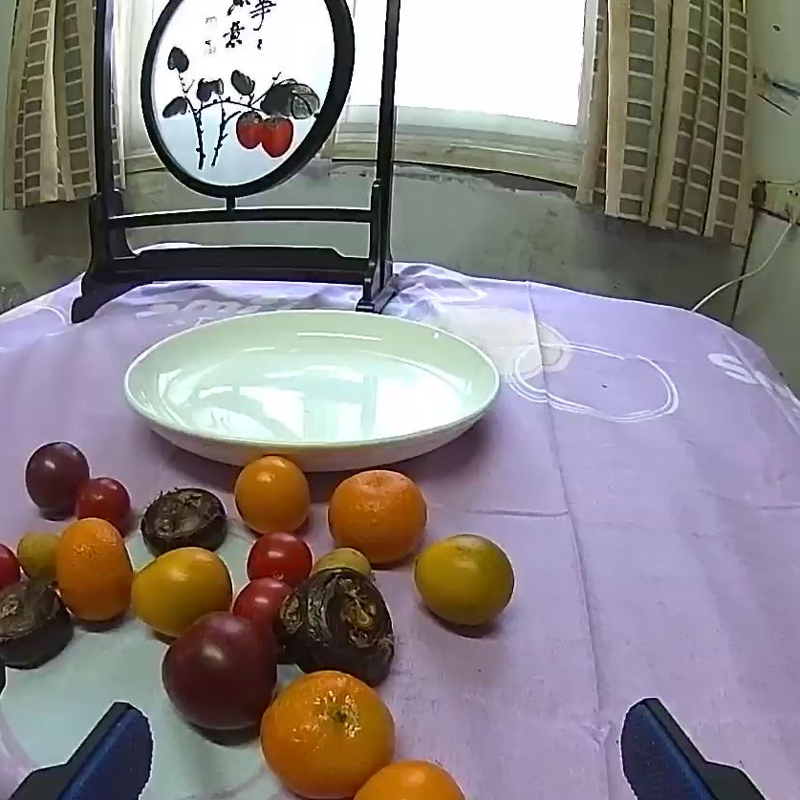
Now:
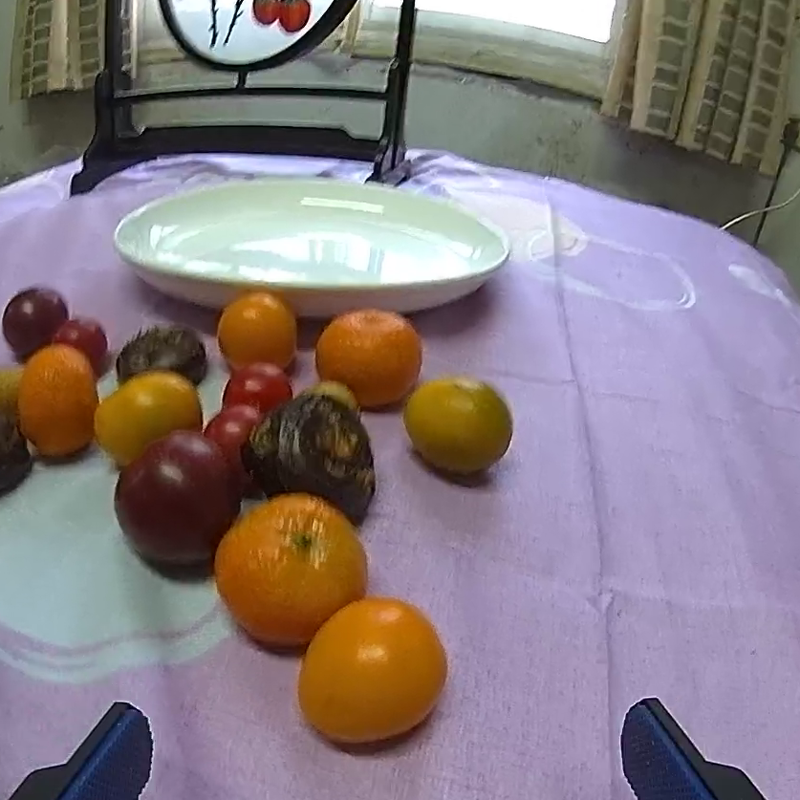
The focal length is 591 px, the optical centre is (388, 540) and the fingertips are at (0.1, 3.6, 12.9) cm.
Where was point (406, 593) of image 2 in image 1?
[429, 748]
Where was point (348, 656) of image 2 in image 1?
out of view
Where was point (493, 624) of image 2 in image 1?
[506, 767]
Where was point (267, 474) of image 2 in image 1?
[298, 648]
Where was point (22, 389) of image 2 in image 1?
[58, 559]
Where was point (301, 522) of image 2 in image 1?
[335, 698]
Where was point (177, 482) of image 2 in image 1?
[219, 661]
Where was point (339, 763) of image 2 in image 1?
out of view
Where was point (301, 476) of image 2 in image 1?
[330, 649]
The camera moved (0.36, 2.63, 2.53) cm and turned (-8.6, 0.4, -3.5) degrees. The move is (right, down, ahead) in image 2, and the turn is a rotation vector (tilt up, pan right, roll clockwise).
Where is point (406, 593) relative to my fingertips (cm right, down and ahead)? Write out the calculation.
In image 1: (429, 748)
Lens distortion: too large to triangulate
Depth ≈ 18.7 cm
Right of the camera = (x - centre x) · depth / focal length = (406 - 388) · 18.7 / 591 = 0.6 cm
Down from the camera = (y - centre y) · depth / focal length = (593 - 540) · 18.7 / 591 = 1.7 cm
Offset = (right, down, depth) - fingertips = (0.6, 1.7, 18.7) - (0.1, 3.6, 12.9) = (0.5, -1.9, 5.8) cm
Would closing now pinch that exact spot? no
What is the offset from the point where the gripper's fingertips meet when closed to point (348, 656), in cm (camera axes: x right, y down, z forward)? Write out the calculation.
In image 1: out of view, so can't triangulate
Depth ≈ 13.8 cm
Right of the camera = (x - centre x) · depth / focal length = (348 - 388) · 13.8 / 591 = -0.9 cm
Down from the camera = (y - centre y) · depth / focal length = (656 - 540) · 13.8 / 591 = 2.7 cm
Offset = (right, down, depth) - fingertips = (-0.9, 2.7, 13.8) - (0.1, 3.6, 12.9) = (-1.0, -0.9, 0.9) cm
Would closing now pinch that exact spot? maybe
